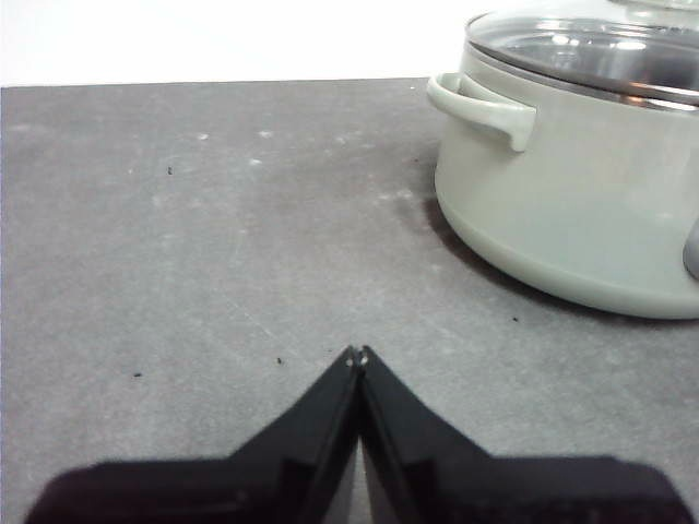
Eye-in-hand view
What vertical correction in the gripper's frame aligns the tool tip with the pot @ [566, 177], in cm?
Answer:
up 2.2
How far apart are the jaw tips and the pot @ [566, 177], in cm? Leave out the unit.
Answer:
18.6
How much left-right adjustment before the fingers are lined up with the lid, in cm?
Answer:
right 22.4
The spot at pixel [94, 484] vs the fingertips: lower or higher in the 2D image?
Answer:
lower
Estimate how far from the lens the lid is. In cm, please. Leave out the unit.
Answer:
39.8
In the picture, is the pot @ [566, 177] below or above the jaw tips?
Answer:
above
